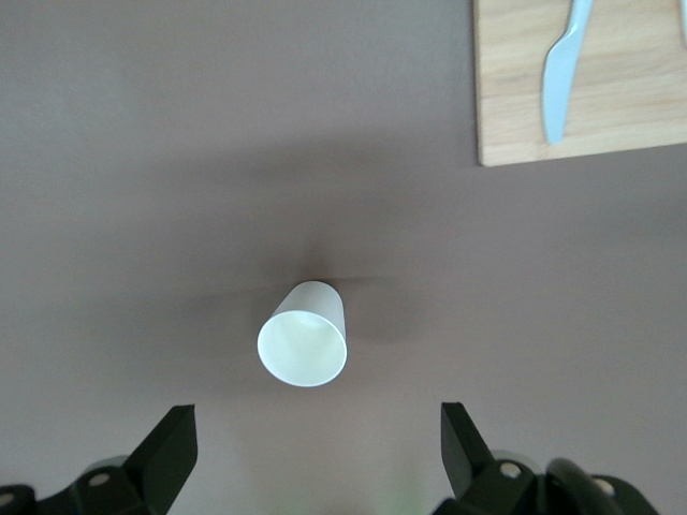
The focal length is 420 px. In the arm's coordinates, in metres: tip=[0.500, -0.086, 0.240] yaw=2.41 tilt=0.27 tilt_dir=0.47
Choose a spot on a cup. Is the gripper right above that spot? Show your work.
Cup: at (294, 356)
Going straight down, the gripper lands at: (357, 229)
Offset right in the picture ≈ -0.052 m
Offset up in the picture ≈ -0.101 m
Picture right, in the arm's axes = (cos(yaw), sin(yaw)) = (cos(2.41), sin(2.41)) = (-0.744, 0.668)
Picture up, in the arm's axes = (-sin(yaw), cos(yaw)) = (-0.668, -0.744)
Move = offset right × picture right + offset up × picture up = -0.052 × (-0.744, 0.668) + (-0.101) × (-0.668, -0.744) = (0.106, 0.040) m
New position = tip + move = (0.500, -0.086) + (0.106, 0.040) = (0.606, -0.046) m
Distance to move = √(0.106² + 0.040²) = 0.113 m
Lined up (within 0.02 m)? 0.113 ≥ 0.02, so no
